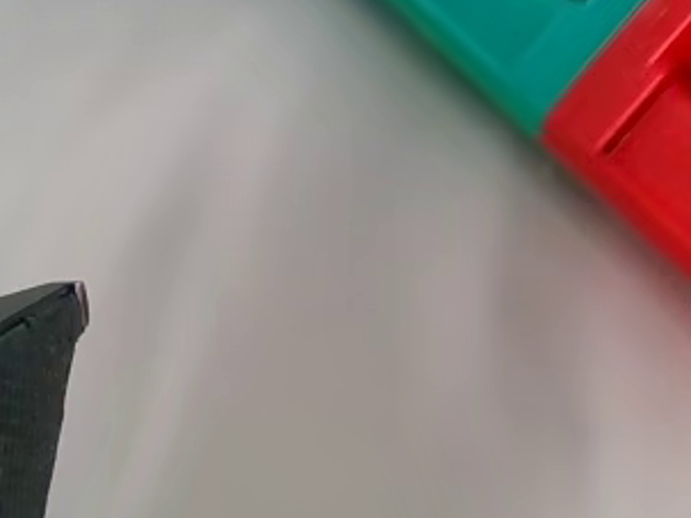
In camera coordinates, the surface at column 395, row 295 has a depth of 21.0 cm.
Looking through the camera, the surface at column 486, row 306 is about 20.8 cm away.
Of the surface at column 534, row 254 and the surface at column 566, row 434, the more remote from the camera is the surface at column 534, row 254.
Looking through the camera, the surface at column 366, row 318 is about 20.6 cm away.
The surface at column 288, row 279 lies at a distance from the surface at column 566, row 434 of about 7.2 cm.
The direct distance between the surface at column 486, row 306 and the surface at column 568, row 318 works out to 1.9 cm.
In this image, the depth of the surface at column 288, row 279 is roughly 21.2 cm.
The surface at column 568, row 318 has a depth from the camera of 20.6 cm.
